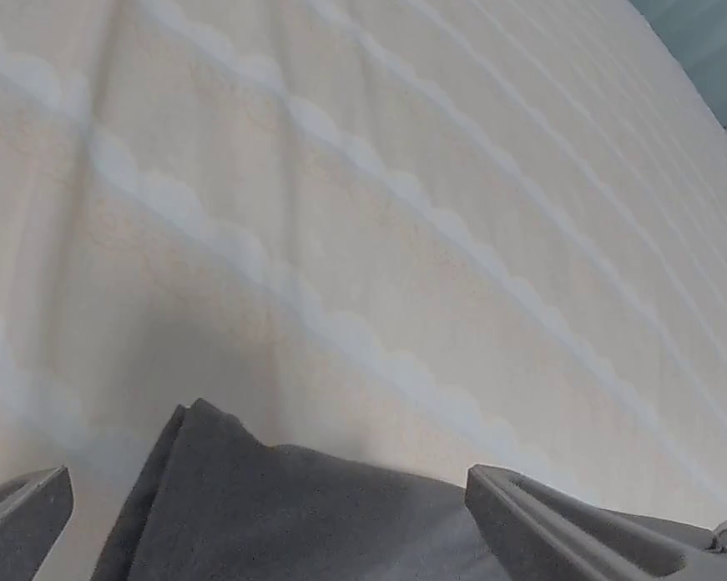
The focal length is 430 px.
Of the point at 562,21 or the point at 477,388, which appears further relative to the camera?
the point at 562,21

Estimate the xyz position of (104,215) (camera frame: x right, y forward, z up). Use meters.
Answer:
(-0.081, 0.120, 0.024)

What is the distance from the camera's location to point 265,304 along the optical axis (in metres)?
0.145

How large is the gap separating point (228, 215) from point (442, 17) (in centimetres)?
23.9

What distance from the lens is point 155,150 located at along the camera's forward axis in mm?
136

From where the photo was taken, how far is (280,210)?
158mm

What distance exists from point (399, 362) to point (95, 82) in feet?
0.515

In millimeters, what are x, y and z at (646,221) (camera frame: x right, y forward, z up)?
(261, 372, 59)

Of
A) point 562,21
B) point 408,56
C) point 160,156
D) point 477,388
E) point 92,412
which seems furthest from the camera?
point 562,21

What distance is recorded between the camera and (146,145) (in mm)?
134

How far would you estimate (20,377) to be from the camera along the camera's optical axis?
0.308 ft

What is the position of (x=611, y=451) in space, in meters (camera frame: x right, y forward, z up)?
(0.150, 0.242, -0.094)

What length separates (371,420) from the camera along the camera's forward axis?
6.18 inches

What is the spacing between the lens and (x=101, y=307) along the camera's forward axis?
0.113m

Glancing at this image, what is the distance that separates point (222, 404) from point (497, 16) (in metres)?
0.378

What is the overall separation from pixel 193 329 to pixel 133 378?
0.024m

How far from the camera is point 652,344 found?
31.0 centimetres

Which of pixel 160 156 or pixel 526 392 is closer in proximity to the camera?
pixel 160 156

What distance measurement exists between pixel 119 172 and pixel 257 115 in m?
0.063

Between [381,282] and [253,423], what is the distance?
77mm

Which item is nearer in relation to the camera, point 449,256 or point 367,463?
point 367,463

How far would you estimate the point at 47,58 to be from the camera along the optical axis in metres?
0.118

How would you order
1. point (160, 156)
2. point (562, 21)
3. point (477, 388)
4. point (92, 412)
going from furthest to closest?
point (562, 21) → point (477, 388) → point (160, 156) → point (92, 412)
